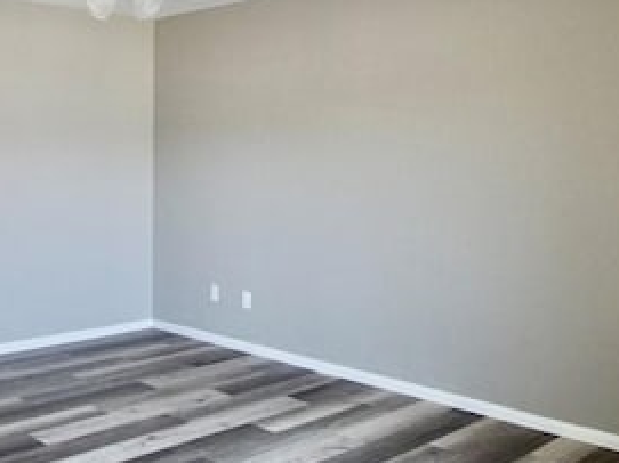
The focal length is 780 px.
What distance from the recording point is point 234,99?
575 cm

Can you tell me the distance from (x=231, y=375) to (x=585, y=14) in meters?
2.94

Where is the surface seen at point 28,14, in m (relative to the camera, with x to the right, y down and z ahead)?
(-2.03, -1.58, 5.29)

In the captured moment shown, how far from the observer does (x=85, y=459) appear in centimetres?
363

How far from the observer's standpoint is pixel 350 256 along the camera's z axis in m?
5.21

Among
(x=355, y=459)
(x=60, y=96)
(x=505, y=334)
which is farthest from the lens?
(x=60, y=96)

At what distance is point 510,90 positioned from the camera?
450cm

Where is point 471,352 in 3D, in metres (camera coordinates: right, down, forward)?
(0.87, 0.66, 4.76)

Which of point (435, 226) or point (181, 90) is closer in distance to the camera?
point (435, 226)

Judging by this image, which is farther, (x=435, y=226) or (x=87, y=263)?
(x=87, y=263)

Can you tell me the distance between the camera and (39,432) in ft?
12.9

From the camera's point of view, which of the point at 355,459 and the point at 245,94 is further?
the point at 245,94

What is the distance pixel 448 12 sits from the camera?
15.3ft

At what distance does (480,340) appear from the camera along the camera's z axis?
15.5 ft

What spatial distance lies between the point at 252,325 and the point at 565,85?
2.68m

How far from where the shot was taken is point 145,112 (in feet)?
20.5

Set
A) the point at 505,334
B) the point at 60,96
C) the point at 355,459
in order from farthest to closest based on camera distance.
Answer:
the point at 60,96, the point at 505,334, the point at 355,459

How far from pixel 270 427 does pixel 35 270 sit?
2288 millimetres

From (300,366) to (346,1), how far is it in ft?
8.04

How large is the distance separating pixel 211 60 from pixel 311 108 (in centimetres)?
104

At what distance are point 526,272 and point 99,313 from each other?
3.17 metres

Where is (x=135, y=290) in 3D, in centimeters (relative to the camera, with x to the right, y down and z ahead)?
(-142, 49, 629)

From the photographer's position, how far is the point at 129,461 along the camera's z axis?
3640 mm
